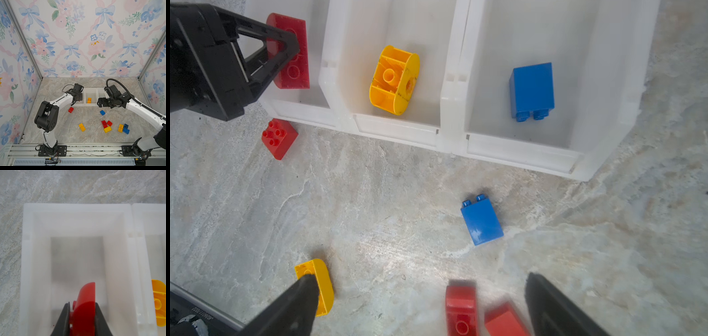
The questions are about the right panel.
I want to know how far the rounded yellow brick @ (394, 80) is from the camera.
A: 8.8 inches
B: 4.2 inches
A
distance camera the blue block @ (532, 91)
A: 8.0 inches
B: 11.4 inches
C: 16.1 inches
A
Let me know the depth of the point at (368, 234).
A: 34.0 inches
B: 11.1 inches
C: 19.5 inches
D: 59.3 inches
B
